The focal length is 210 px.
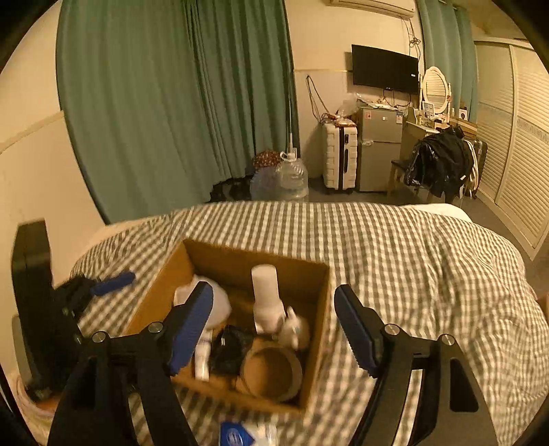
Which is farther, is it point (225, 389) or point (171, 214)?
point (171, 214)

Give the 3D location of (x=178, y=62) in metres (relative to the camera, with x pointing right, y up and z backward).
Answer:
(-0.816, 1.417, -1.226)

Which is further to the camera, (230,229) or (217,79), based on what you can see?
(217,79)

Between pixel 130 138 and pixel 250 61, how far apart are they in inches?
57.35

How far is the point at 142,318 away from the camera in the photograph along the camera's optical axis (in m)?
0.21

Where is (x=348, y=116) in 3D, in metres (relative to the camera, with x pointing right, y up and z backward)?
(0.680, 1.046, -1.662)

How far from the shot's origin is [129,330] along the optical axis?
187 millimetres

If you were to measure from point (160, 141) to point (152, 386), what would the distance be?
58.18 inches

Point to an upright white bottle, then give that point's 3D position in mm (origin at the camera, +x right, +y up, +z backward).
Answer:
(265, 295), at (-11, -79, -250)

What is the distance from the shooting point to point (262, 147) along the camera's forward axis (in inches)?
87.40

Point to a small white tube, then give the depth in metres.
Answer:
(201,360), 0.247 metres

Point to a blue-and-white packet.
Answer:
[237, 436]

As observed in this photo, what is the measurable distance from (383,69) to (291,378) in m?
2.33

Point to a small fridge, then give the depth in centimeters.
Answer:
[379,148], 160.4 centimeters

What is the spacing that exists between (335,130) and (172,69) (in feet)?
4.67

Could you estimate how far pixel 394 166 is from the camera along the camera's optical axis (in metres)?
1.38

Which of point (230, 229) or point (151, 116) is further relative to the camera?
point (151, 116)

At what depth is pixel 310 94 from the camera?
68.15 inches

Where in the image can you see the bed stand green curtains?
(172, 103)

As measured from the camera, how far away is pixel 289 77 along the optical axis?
166.2cm

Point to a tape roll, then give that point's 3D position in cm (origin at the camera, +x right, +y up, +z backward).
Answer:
(271, 372), at (-0.5, -20.0, -24.9)

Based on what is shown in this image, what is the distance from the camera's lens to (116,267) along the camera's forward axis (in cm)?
33.9

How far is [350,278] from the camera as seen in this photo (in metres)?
0.35
